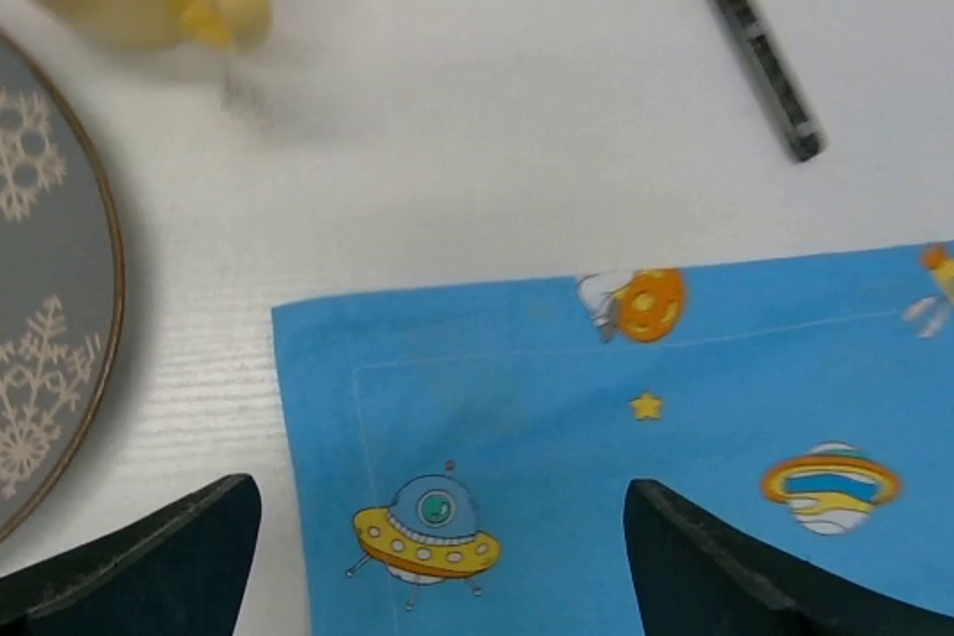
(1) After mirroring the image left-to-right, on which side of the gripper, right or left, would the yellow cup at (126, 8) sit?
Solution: Right
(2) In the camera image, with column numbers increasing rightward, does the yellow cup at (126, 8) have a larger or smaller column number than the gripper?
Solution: Smaller
